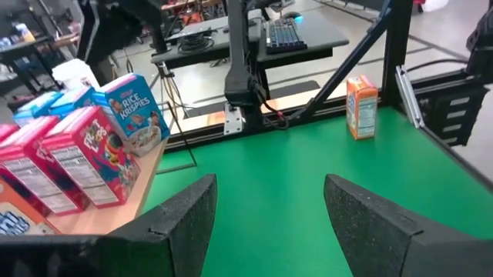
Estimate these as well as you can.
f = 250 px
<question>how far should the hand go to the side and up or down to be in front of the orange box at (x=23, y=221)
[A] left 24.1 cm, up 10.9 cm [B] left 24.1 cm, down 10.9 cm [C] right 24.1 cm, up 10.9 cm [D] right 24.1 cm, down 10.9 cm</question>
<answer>B</answer>
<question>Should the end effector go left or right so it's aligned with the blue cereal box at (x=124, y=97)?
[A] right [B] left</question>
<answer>B</answer>
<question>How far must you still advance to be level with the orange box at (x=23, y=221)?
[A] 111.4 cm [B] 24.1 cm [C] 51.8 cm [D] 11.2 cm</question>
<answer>D</answer>
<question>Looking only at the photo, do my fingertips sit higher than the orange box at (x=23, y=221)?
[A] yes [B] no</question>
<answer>A</answer>
